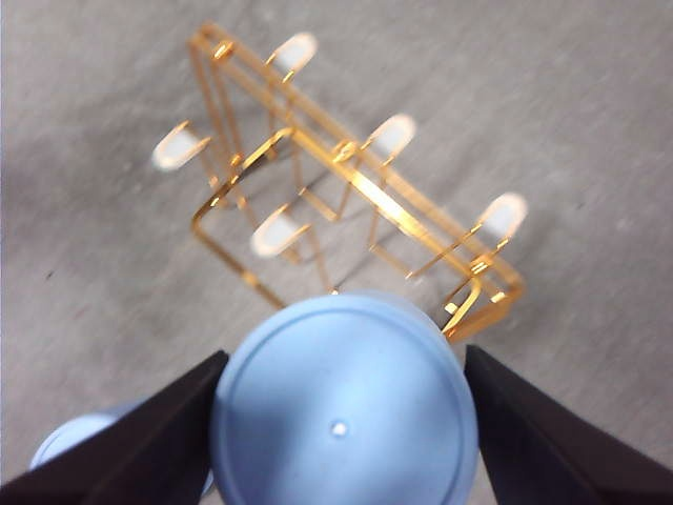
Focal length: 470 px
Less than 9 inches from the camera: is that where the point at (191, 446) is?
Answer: yes
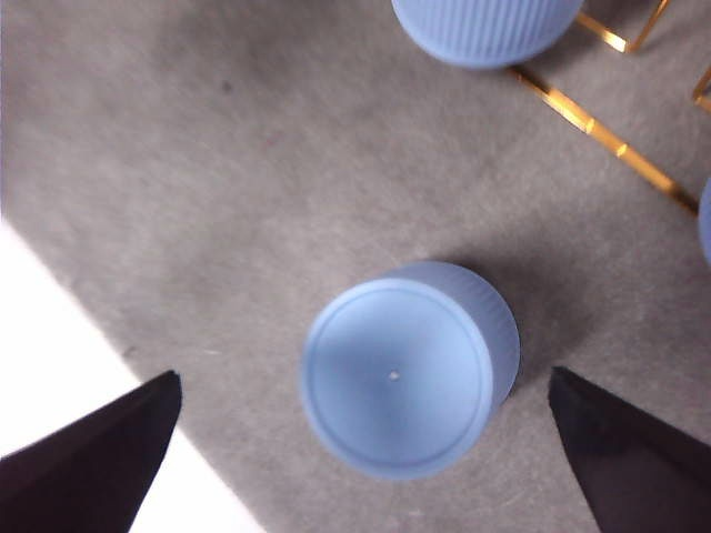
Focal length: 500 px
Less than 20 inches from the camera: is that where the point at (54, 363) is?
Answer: yes
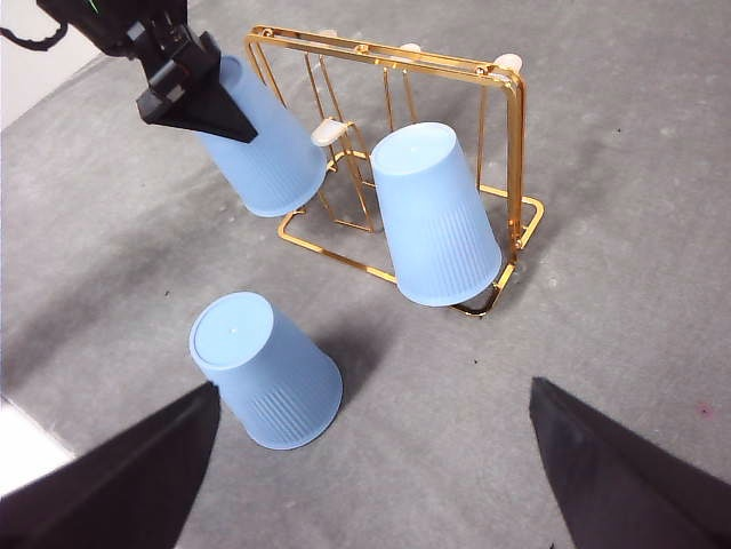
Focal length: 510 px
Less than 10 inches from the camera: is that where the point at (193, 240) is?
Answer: no
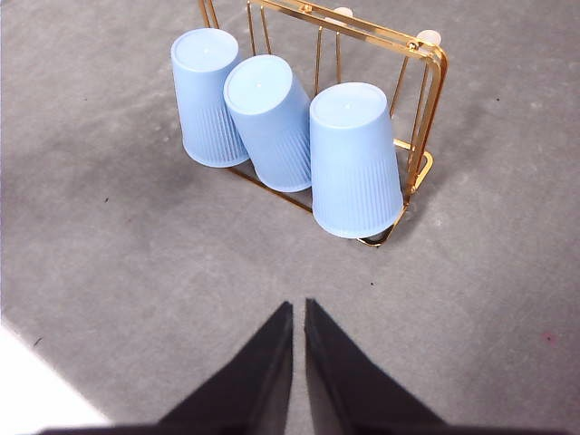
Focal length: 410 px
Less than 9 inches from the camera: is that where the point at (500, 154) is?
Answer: no
